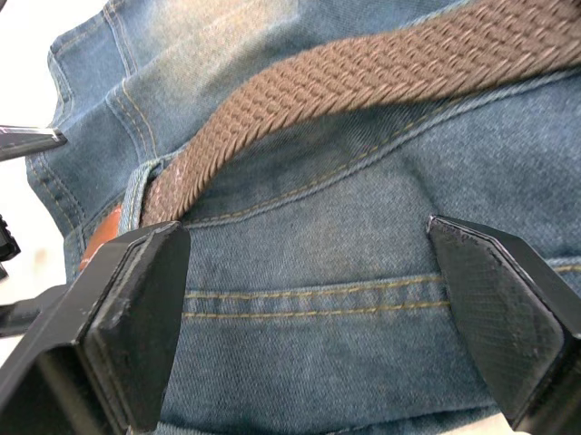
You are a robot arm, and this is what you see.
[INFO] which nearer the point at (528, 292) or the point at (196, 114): The point at (528, 292)
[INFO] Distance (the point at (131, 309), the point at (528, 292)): 7 centimeters
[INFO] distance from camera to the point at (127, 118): 20 centimeters
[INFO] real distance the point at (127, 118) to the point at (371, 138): 15 centimeters
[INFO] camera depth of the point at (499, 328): 7 centimeters
